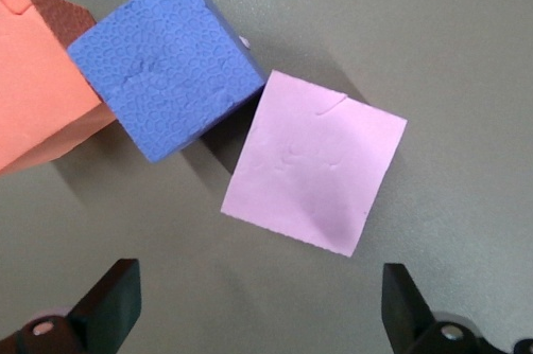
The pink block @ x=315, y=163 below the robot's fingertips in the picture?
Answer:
no
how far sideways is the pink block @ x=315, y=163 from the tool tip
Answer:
right 0.9 inches
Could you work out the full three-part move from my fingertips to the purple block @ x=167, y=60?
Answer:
left 1.5 inches, then up 3.5 inches, then forward 0.4 inches
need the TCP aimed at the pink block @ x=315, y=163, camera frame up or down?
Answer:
up
